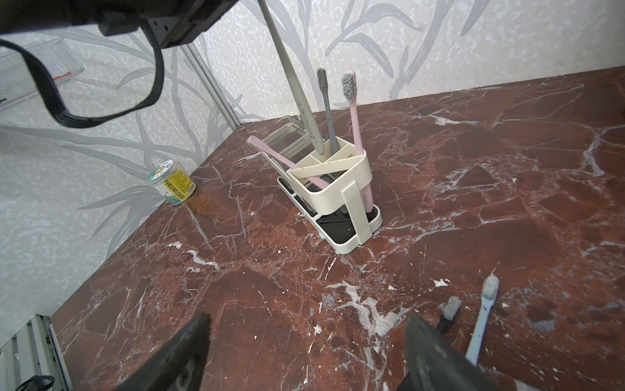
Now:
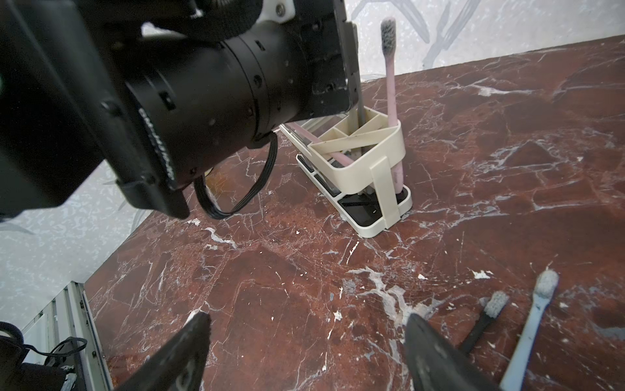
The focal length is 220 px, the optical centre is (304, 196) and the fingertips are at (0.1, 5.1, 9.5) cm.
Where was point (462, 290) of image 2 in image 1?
[425, 298]
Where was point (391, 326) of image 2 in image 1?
[366, 336]
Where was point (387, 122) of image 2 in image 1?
[354, 151]
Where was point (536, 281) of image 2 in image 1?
[483, 285]
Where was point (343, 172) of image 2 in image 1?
[318, 195]
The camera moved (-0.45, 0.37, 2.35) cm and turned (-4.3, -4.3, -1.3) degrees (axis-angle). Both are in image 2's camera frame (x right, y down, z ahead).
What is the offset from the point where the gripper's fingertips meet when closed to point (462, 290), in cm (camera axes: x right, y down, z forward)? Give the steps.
In image 1: (425, 298)
Lens distortion: small
Without the rotation = (425, 298) rotated by (4.3, 4.3, 1.3) degrees = (441, 285)
Disparity in x = 441 - 462 = -21 px
Pixels from centre = 441 - 304 = 137 px
Depth = (focal length · move right - pixels from centre · move ahead) / disparity = (220 · (-0.45) - 137 · 2.35) / (-21) = (-99 - 321.95) / (-21) = -420.95 / (-21) = 20.0 cm
Right of the camera ≈ 14.3 cm
Down from the camera ≈ 8.0 cm
From the fingertips = (right, down, depth) - fingertips = (14.3, 8.0, 20.0) - (0.1, 5.1, 9.5) = (14.2, 2.9, 10.5) cm
Would closing now pinch that exact spot? no
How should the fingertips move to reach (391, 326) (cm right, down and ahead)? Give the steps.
In image 1: (366, 336)
Lens distortion: small, but non-square pixels can throw off triangulation
Depth by eye ≈ 21.2 cm
Right of the camera ≈ 8.4 cm
Down from the camera ≈ 11.7 cm
From the fingertips = (right, down, depth) - fingertips = (8.4, 11.7, 21.2) - (0.1, 5.1, 9.5) = (8.3, 6.6, 11.7) cm
Would closing now pinch that exact spot? no
